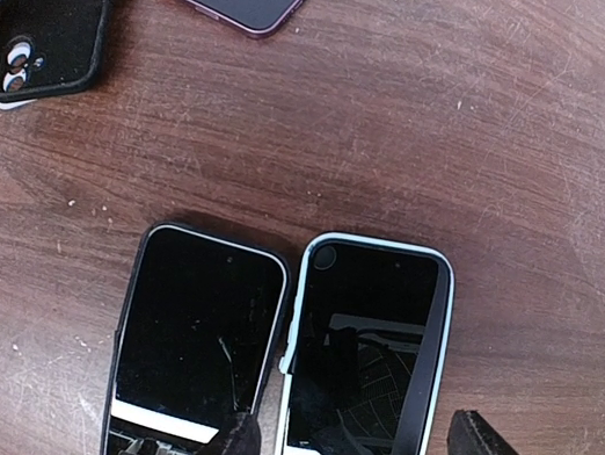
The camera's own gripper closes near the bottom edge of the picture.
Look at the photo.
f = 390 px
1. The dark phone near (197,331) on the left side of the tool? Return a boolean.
True
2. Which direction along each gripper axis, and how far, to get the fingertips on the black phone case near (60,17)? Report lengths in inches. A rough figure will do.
7 inches to the left, 5 inches up, 6 inches forward
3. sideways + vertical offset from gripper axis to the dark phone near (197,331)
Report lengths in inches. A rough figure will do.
3 inches to the left, 1 inch down
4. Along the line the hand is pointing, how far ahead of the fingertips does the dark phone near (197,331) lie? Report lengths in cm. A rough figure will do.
About 7 centimeters
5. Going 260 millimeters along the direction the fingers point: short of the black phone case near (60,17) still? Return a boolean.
False
